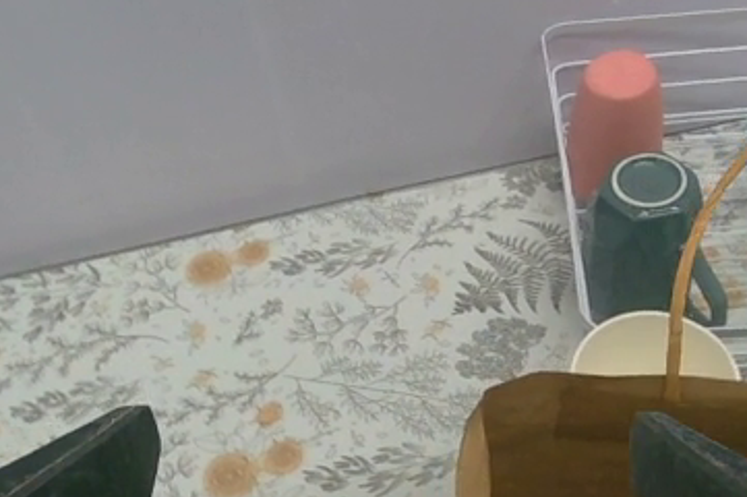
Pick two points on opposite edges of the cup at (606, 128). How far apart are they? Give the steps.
Actual size ≈ 6.7 cm
Opposite edges: (570, 128), (661, 128)
Size in pixels = 661 − 570 = 91 px
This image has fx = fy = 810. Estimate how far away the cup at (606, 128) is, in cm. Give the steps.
Depth = focal length × actual size / size in pixels = 810 × 6.7 / 91 = 59.6 cm
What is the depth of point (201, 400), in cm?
62.9
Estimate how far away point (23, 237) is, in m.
0.718
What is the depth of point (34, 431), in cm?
63.2
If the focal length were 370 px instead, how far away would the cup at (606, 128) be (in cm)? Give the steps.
Depth = focal length × actual size / size in pixels = 370 × 6.7 / 91 = 27.2 cm
